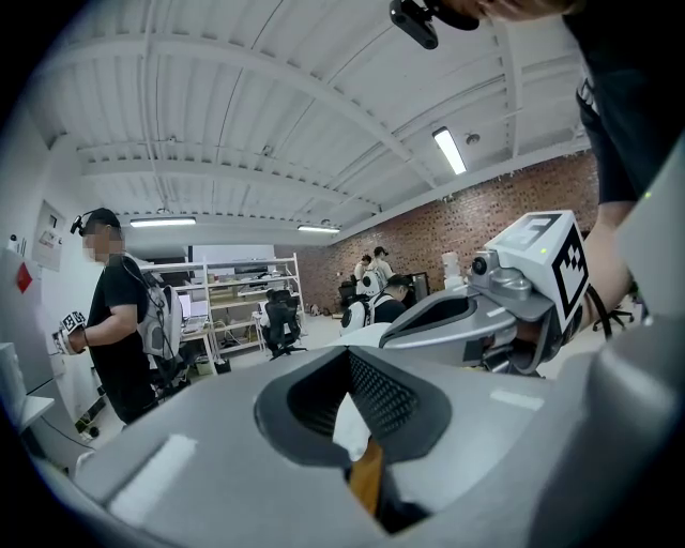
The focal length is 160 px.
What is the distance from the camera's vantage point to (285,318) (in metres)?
2.574

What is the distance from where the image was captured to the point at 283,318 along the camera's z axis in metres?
2.550
